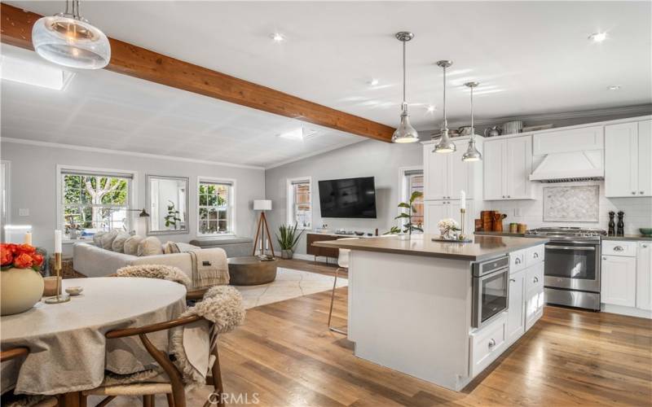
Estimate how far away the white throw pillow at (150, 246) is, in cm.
426.2
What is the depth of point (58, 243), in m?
1.66
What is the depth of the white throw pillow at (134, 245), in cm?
445.7
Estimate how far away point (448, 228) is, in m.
3.24
